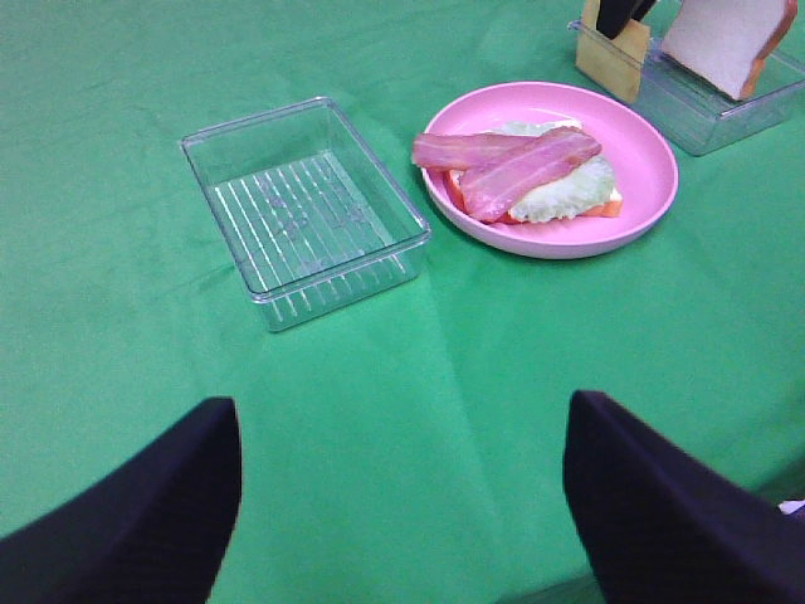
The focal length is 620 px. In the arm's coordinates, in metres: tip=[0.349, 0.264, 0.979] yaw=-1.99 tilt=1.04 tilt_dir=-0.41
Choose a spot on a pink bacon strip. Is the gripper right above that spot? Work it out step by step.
Pink bacon strip: pixel (493, 185)
Spot straight below the gripper: below the image
Offset right in the image ≈ 0.079 m
Offset up in the image ≈ 0.312 m
Image right, in the arm's axes = (cos(yaw), sin(yaw)) = (cos(-1.99), sin(-1.99)) = (-0.407, -0.913)
Image up, in the arm's axes = (-sin(yaw), cos(yaw)) = (0.913, -0.407)
Move = offset right · image right + offset up · image up = 0.079 · (-0.407, -0.913) + 0.312 · (0.913, -0.407) = (0.253, -0.199) m
Goal = tip + move = (0.349, 0.264) + (0.253, -0.199) = (0.602, 0.065) m
Distance to move = √(0.253² + (-0.199)²) = 0.322 m
Lined up (within 0.02 m)? 0.322 ≥ 0.02, so no
